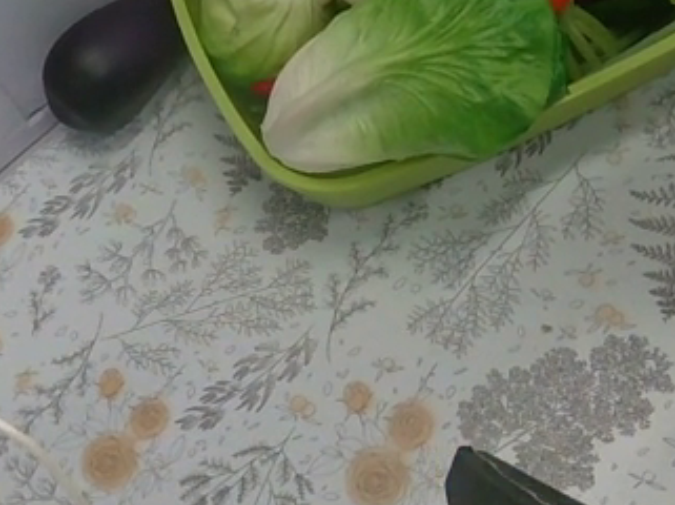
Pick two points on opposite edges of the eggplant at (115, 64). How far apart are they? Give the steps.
Real size ≈ 7.7 cm
Opposite edges: (90, 13), (140, 113)
Size in the image = √((140 − 90)² + (113 − 13)²) = 112 px
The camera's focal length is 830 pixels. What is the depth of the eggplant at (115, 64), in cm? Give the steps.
Distance = focal length × real size / size in the image = 830 × 7.7 / 112 = 57.1 cm
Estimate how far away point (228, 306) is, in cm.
58.2
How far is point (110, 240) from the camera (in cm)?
61.9
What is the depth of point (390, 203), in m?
0.574
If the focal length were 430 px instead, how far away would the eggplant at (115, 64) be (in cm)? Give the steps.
Distance = focal length × real size / size in the image = 430 × 7.7 / 112 = 29.6 cm
